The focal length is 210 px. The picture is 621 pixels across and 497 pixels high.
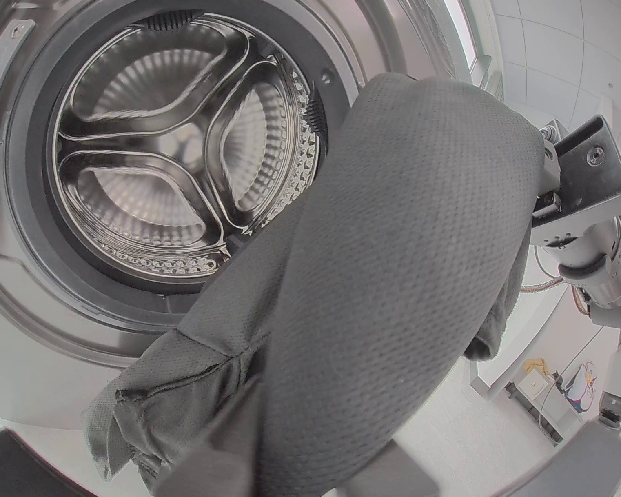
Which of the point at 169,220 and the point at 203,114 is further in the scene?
the point at 169,220

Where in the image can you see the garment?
(390, 258)

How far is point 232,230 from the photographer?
507 millimetres

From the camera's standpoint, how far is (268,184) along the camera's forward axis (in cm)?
51.4

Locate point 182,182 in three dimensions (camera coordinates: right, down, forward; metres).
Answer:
(-0.254, -0.137, 0.372)

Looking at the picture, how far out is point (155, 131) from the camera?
290mm

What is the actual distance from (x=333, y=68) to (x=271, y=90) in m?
0.325

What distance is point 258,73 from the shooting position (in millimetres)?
355

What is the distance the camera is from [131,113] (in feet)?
0.836

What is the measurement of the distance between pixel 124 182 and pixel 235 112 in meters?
0.257

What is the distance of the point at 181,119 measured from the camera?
306mm

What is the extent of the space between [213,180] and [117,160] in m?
0.197

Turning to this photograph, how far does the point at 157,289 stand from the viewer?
214 millimetres

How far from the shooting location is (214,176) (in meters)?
0.405

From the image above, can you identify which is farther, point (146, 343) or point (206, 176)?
point (206, 176)

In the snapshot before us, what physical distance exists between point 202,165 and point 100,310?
33.4cm

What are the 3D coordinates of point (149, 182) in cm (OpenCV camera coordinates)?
(-30.8, -13.4, 33.5)

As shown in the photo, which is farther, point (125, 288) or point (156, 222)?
point (156, 222)
